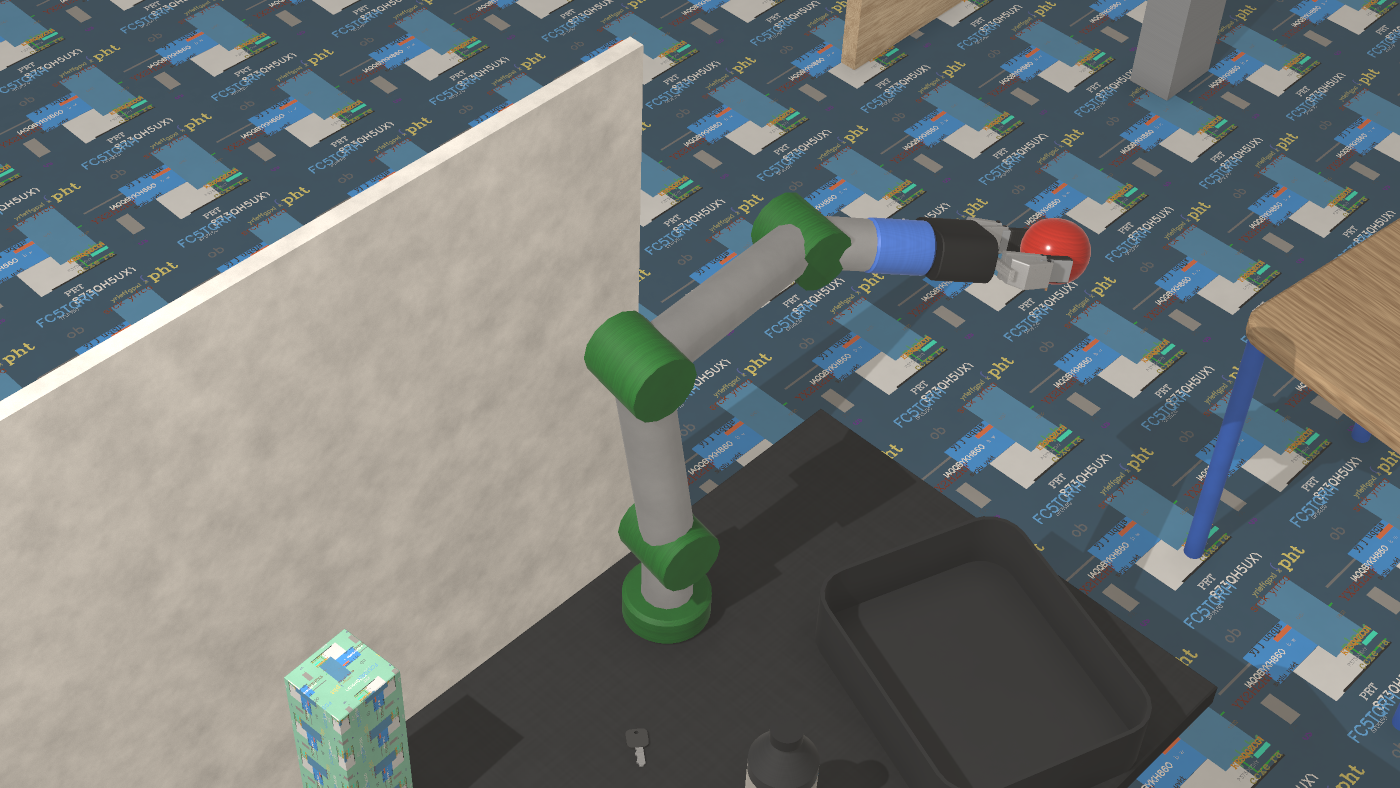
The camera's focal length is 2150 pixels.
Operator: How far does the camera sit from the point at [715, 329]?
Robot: Somewhere near 1.92m.
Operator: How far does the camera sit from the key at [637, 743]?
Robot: Somewhere near 2.03m.
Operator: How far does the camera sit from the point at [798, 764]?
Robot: Somewhere near 1.88m.
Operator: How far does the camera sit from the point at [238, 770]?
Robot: Somewhere near 2.43m.
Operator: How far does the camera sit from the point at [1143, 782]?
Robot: Somewhere near 2.84m.
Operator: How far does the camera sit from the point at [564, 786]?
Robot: Somewhere near 2.00m.
